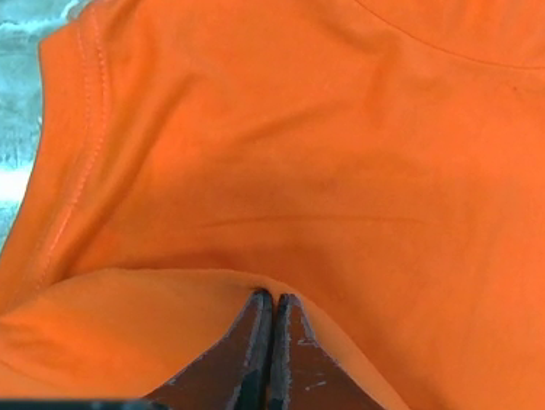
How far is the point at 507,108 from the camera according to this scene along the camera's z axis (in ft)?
1.11

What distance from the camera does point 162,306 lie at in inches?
11.21

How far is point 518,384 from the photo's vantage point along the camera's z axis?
0.34 meters

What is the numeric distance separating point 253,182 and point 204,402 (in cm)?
22.8

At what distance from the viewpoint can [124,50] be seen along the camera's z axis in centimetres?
28.5

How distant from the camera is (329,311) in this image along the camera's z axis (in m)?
0.31

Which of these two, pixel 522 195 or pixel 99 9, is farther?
pixel 522 195

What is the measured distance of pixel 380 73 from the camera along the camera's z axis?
0.32 meters

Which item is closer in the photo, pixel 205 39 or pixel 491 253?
pixel 205 39

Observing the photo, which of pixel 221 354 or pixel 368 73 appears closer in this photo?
pixel 221 354

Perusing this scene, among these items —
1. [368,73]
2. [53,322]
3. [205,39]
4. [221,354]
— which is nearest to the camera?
[221,354]

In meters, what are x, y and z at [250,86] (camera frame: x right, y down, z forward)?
(-0.011, -0.061, 0.302)

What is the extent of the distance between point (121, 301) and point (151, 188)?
5.8cm

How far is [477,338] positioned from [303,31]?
8.15 inches

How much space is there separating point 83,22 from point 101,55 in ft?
0.06

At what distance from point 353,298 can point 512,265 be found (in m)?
0.11

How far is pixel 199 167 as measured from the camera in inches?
11.66

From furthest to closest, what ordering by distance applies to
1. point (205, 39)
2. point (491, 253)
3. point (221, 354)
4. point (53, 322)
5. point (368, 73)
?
point (491, 253) → point (368, 73) → point (205, 39) → point (53, 322) → point (221, 354)

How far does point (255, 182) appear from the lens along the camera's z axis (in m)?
0.30

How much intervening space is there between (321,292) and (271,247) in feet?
0.13

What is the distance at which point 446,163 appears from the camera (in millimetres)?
331

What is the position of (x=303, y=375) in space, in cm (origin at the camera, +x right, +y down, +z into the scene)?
(0.5, 2.7, 8.9)

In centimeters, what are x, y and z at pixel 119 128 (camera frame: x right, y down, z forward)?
(-7.4, -3.7, 28.4)
